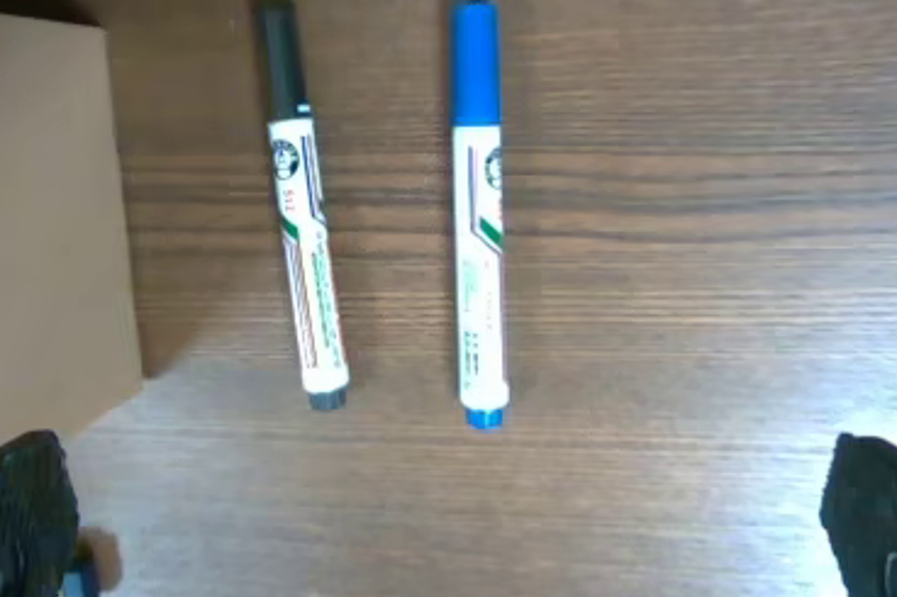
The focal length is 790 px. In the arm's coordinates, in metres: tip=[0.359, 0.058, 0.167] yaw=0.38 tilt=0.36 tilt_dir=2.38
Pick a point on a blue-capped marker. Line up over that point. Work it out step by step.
Blue-capped marker: at (476, 37)
Going straight down, the gripper lands at: (539, 232)
Offset right in the picture ≈ -0.020 m
Offset up in the picture ≈ 0.064 m
Picture right, in the arm's axes = (cos(yaw), sin(yaw)) = (cos(0.38), sin(0.38)) = (0.929, 0.371)
Picture up, in the arm's axes = (-sin(yaw), cos(yaw)) = (-0.371, 0.929)
Move = offset right × picture right + offset up × picture up = -0.020 × (0.929, 0.371) + 0.064 × (-0.371, 0.929) = (-0.042, 0.052) m
Target = tip + move = (0.359, 0.058) + (-0.042, 0.052) = (0.317, 0.110) m
Distance to move = √((-0.042)² + 0.052²) = 0.067 m
Lined up before the move (within 0.02 m)? 0.067 ≥ 0.02, so no
